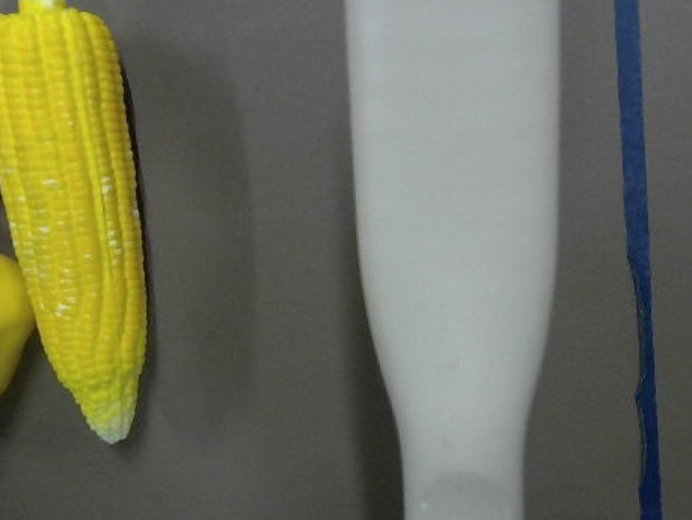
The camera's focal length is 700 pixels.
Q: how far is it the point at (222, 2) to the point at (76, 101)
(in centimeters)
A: Roughly 7.5 cm.
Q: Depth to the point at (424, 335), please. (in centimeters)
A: Roughly 12.0 cm.
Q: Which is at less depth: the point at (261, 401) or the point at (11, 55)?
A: The point at (11, 55).
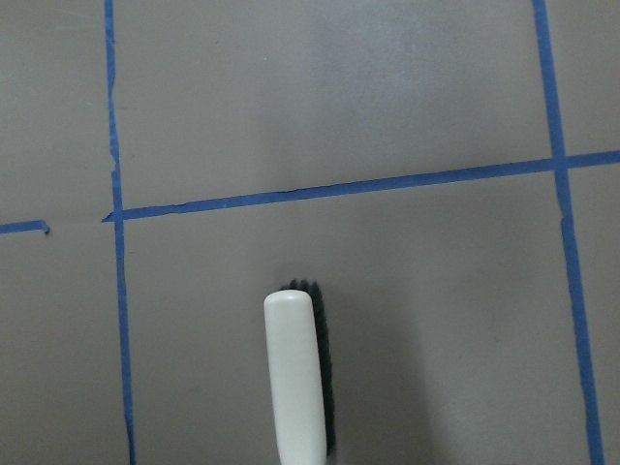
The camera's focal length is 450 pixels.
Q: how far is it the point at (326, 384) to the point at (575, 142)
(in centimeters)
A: Roughly 28.6 cm.
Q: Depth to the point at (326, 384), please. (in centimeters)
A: Roughly 39.1 cm.
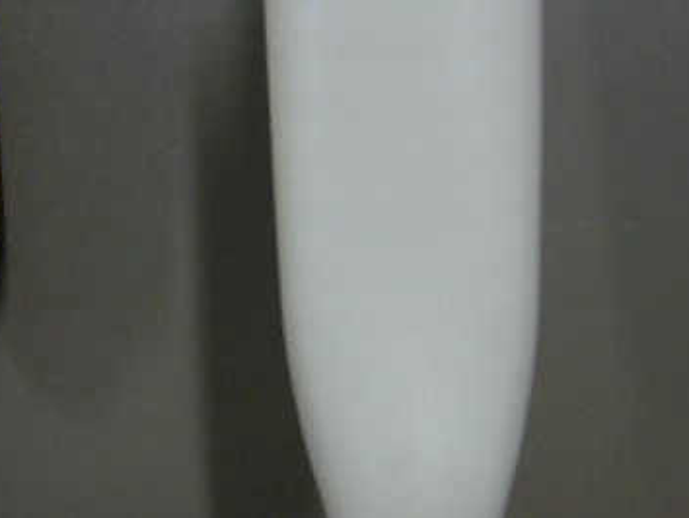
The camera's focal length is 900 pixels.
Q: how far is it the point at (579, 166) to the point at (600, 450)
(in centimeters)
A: Roughly 8.8 cm.
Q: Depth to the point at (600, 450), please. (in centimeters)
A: Roughly 27.7 cm.
